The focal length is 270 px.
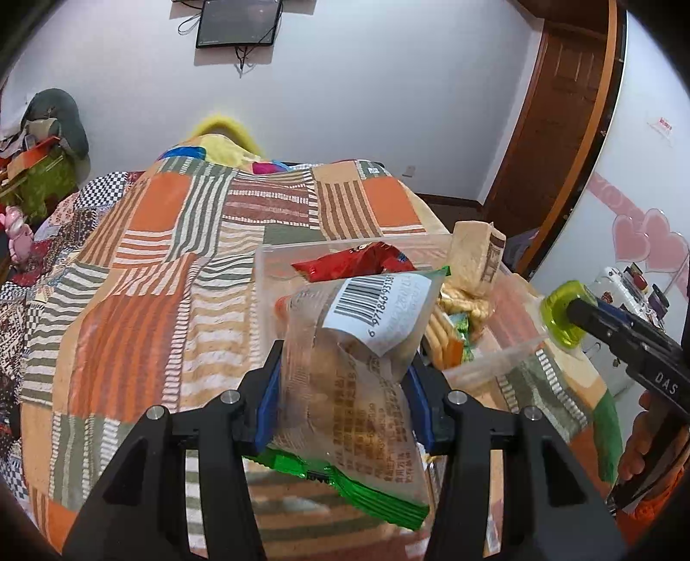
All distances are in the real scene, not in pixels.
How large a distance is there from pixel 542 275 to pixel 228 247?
1374 millimetres

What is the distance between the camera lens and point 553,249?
1.003m

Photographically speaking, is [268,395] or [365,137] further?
[365,137]

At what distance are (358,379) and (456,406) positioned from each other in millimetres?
31

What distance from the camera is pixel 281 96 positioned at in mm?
1142

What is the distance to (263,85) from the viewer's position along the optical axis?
1.060 m

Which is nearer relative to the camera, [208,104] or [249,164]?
[249,164]

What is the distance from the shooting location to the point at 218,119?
3.617 feet

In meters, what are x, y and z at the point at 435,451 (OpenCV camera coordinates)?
(0.025, 0.049, 0.060)

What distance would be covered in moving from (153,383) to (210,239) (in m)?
0.293

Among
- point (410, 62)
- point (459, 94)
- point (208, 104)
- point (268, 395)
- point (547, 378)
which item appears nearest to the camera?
point (268, 395)

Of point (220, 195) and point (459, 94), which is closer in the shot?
point (220, 195)

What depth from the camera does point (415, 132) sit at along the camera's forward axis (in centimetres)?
152.9

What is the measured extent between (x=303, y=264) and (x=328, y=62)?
1.414 metres

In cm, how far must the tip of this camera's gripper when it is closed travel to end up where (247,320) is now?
15.9

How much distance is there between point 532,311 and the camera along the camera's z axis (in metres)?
0.292

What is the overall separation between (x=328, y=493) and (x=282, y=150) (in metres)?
1.557

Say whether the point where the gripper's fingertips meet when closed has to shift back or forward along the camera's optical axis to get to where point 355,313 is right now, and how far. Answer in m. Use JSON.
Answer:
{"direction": "back", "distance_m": 0.047}

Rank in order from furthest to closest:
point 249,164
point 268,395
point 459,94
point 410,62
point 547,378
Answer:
point 459,94 → point 410,62 → point 249,164 → point 547,378 → point 268,395

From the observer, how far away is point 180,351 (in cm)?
22.8

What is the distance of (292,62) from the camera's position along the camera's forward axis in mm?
1012

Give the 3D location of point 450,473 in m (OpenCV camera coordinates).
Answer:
(0.025, 0.047, 0.048)

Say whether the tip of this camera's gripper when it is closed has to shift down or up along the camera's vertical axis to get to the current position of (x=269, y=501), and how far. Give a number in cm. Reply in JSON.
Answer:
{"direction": "down", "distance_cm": 12.5}

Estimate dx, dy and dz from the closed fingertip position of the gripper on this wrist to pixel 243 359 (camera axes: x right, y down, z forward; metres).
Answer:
(-0.094, 0.039, 0.094)

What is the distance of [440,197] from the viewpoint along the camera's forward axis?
2.005 m

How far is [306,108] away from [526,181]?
165.0 centimetres

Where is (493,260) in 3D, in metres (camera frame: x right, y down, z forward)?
(0.149, -0.020, 0.238)
